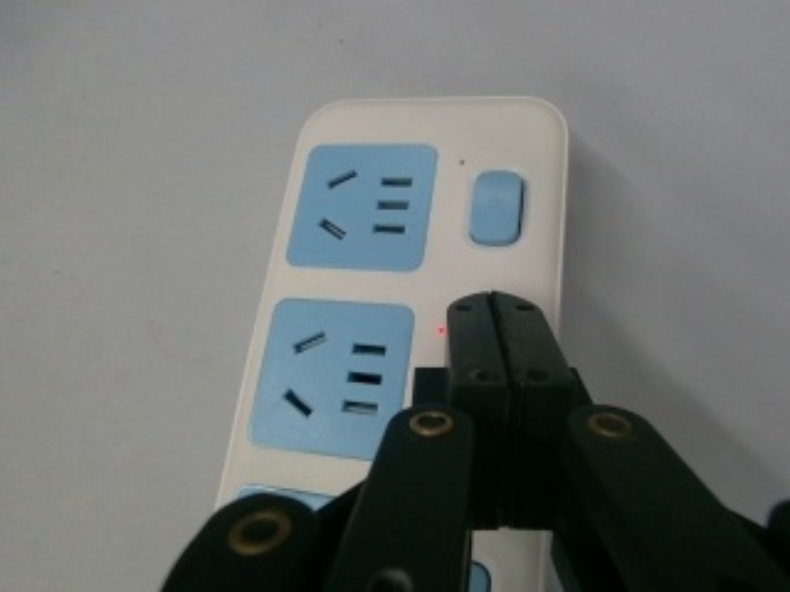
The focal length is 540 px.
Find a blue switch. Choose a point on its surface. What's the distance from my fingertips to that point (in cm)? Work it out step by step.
Where the fingertips would meet: pixel (476, 327), depth: about 11.2 cm
Blue switch: pixel (497, 183), depth: about 12.4 cm
Ahead = object depth - fingertip depth = 12.4 - 11.2 = 1.2 cm
Right of the fingertips: about 0.6 cm
Down from the fingertips: about -3.2 cm
Total distance = sqrt(ahead^2 + right^2 + down^2) = sqrt(1.2^2 + 0.6^2 + (-3.2)^2) = 3.5 cm
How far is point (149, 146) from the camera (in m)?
0.191
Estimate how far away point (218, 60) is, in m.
0.198
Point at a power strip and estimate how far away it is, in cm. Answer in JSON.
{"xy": [420, 223], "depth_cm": 12.5}
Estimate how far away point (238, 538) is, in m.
0.054
